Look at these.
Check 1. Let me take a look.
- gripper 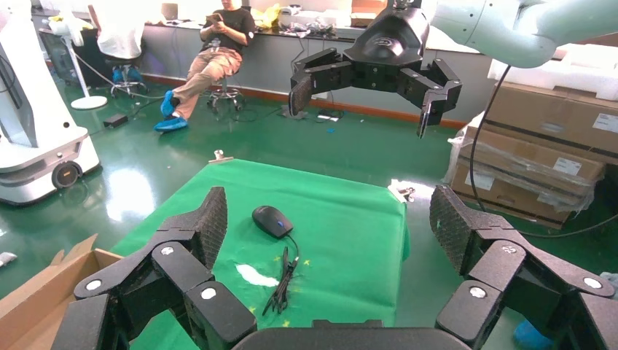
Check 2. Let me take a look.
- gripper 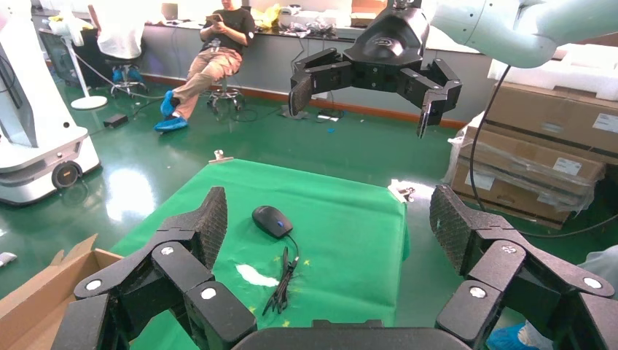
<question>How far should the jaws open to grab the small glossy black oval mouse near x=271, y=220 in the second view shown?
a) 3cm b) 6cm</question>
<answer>b</answer>
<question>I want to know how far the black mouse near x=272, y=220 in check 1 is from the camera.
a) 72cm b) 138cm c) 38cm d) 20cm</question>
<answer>a</answer>
